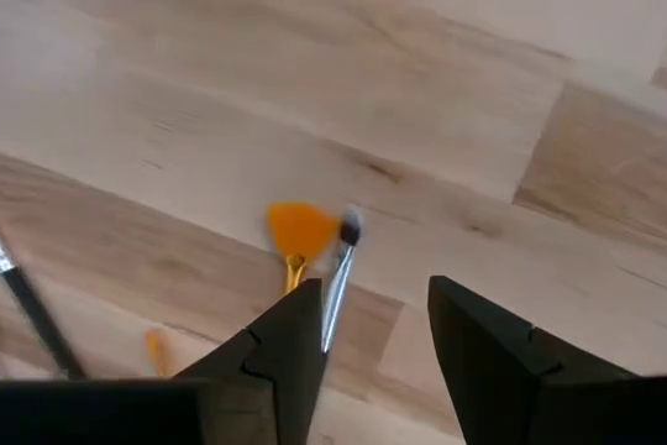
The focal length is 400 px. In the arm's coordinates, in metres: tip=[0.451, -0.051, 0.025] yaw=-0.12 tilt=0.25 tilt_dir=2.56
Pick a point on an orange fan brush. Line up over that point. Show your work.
Orange fan brush: pixel (300, 229)
Where the gripper would land: (393, 259)
Offset right in the picture ≈ -0.031 m
Offset up in the picture ≈ 0.009 m
Picture right, in the arm's axes = (cos(yaw), sin(yaw)) = (cos(-0.12), sin(-0.12)) = (0.993, -0.120)
Picture up, in the arm's axes = (-sin(yaw), cos(yaw)) = (0.120, 0.993)
Move = offset right × picture right + offset up × picture up = -0.031 × (0.993, -0.120) + 0.009 × (0.120, 0.993) = (-0.030, 0.013) m
New position = tip + move = (0.451, -0.051) + (-0.030, 0.013) = (0.421, -0.038) m
Distance to move = √((-0.030)² + 0.013²) = 0.033 m
Lined up before moving (within 0.02 m)? 0.033 ≥ 0.02, so no
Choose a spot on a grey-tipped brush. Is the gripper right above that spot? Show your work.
Grey-tipped brush: pixel (342, 265)
Where the gripper would land: (393, 259)
Offset right in the picture ≈ -0.017 m
Offset up in the picture ≈ -0.003 m
Picture right, in the arm's axes = (cos(yaw), sin(yaw)) = (cos(-0.12), sin(-0.12)) = (0.993, -0.120)
Picture up, in the arm's axes = (-sin(yaw), cos(yaw)) = (0.120, 0.993)
Move = offset right × picture right + offset up × picture up = -0.017 × (0.993, -0.120) + (-0.003) × (0.120, 0.993) = (-0.017, -0.001) m
New position = tip + move = (0.451, -0.051) + (-0.017, -0.001) = (0.434, -0.052) m
Distance to move = √((-0.017)² + (-0.001)²) = 0.017 m
Lined up (within 0.02 m)? 0.017 < 0.02, so yes
